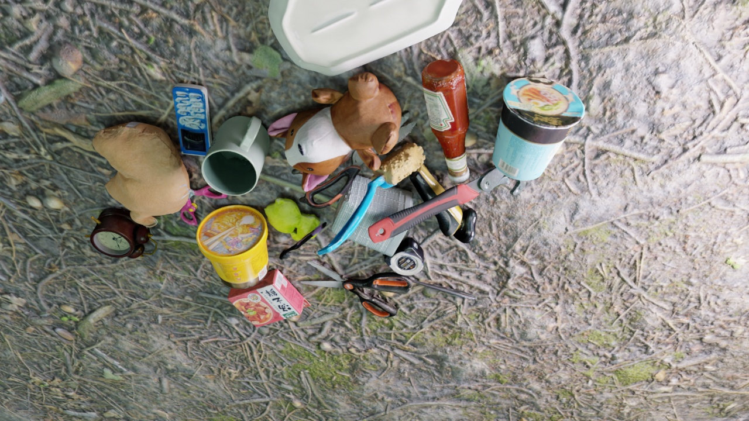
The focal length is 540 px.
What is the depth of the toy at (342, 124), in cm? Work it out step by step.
Edges: (284, 151), (401, 110)
Physical size across the view ≈ 17.9 cm
Size in the image = √((401 − 284)² + (151 − 110)²) = 124 px
Depth = focal length × physical size ÷ size in the image = 540 × 17.9 ÷ 124 = 78.0 cm
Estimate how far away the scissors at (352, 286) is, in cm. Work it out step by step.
Edges: (305, 281), (389, 317)
Physical size across the view ≈ 18.0 cm
Size in the image = √((389 − 305)² + (317 − 281)²) = 91 px
Depth = focal length × physical size ÷ size in the image = 540 × 18.0 ÷ 91 = 106.8 cm
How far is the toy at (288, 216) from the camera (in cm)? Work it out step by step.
Edges: (268, 204), (309, 232)
Physical size across the view ≈ 8.8 cm
Size in the image = √((309 − 268)² + (232 − 204)²) = 50 px
Depth = focal length × physical size ÷ size in the image = 540 × 8.8 ÷ 50 = 95.0 cm
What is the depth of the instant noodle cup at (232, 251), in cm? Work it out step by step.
Edges: (232, 205), (232, 287)
Physical size across the view ≈ 14.7 cm
Size in the image = 287 − 205 = 82 px
Depth = focal length × physical size ÷ size in the image = 540 × 14.7 ÷ 82 = 96.8 cm
